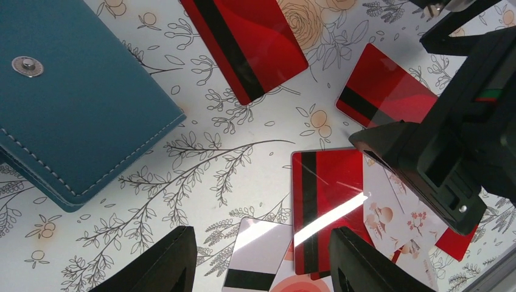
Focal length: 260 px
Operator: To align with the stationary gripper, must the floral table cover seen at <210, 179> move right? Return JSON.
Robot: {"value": true}
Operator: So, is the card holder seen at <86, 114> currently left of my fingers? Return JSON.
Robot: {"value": true}
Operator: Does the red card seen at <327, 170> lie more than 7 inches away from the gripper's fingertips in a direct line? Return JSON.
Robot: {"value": false}
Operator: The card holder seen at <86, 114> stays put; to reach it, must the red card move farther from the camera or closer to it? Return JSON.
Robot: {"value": "closer"}
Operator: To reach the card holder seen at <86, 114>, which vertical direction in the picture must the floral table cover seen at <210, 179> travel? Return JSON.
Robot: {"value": "up"}
